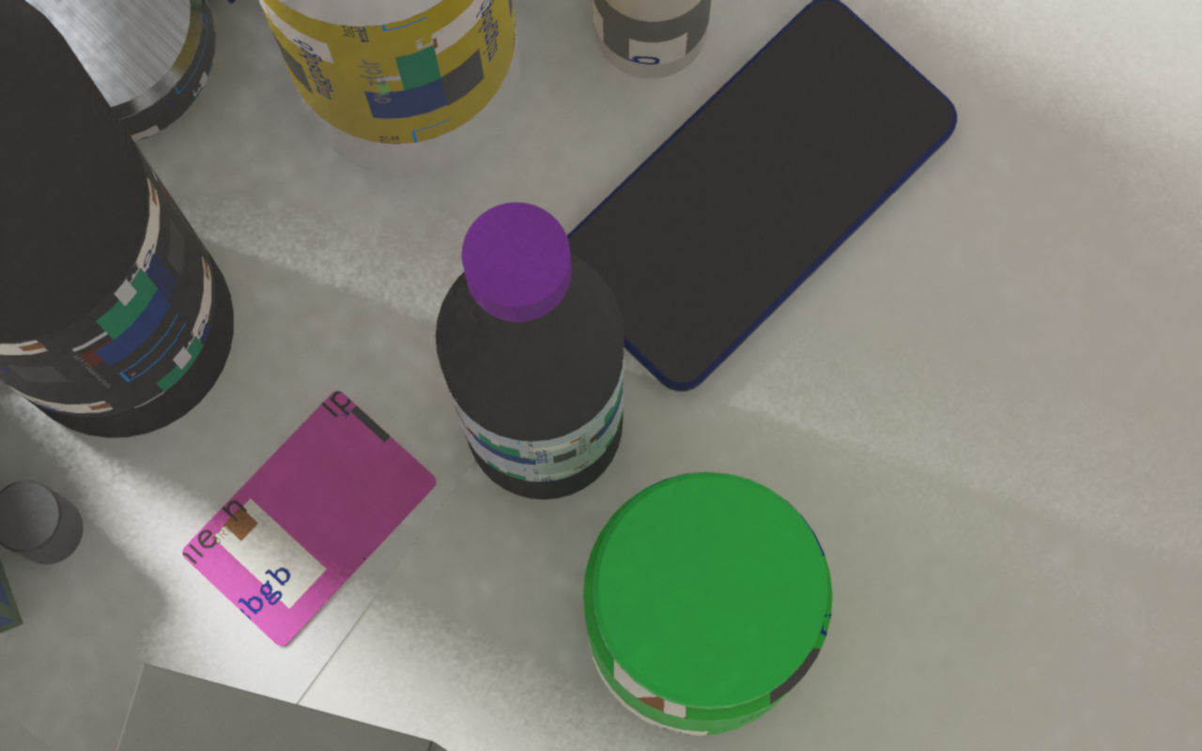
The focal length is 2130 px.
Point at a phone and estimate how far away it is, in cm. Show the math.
Position in the image: (760, 190)
Opposite edges: (686, 121), (824, 261)
Size in the image = sqrt((824 - 686)^2 + (261 - 121)^2) = 197 px
Actual size: about 7.7 cm
Depth = focal length * actual size / size in the image = 2130 * 7.7 / 197 = 83.3 cm
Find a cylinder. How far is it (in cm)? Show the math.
Position in the image: (38, 523)
Opposite edges: (41, 483), (41, 563)
Size in the image = 563 - 483 = 80 px
Actual size: about 3.1 cm
Depth = focal length * actual size / size in the image = 2130 * 3.1 / 80 = 82.5 cm
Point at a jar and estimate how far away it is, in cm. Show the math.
Position in the image: (705, 602)
Opposite edges: (614, 513), (791, 689)
Size in the image = sqrt((791 - 614)^2 + (689 - 513)^2) = 250 px
Actual size: about 8.2 cm
Depth = focal length * actual size / size in the image = 2130 * 8.2 / 250 = 69.9 cm
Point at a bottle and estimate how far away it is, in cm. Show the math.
Position in the image: (532, 355)
Opposite edges: (437, 350), (623, 350)
Size in the image = 623 - 437 = 186 px
Actual size: about 5.8 cm
Depth = focal length * actual size / size in the image = 2130 * 5.8 / 186 = 66.4 cm
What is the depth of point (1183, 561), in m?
0.80
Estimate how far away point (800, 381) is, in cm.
81.5
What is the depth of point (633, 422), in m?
0.81
